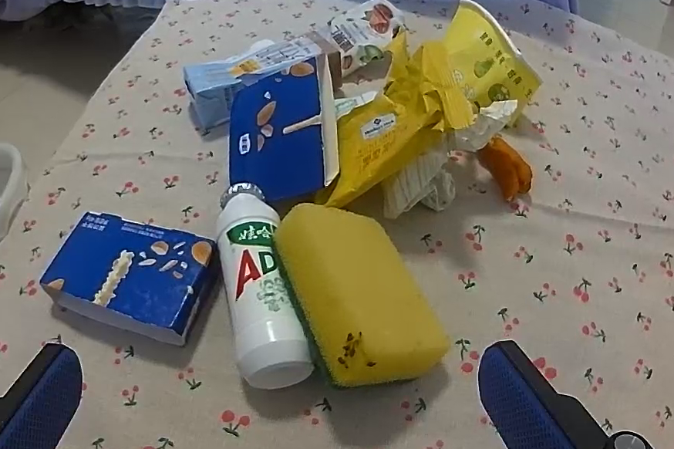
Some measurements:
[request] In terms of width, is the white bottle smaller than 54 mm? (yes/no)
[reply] Yes.
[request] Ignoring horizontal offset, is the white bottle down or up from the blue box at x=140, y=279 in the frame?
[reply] down
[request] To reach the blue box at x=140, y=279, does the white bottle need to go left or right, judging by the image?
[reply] left
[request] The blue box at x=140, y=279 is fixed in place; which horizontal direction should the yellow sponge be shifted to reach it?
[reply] left
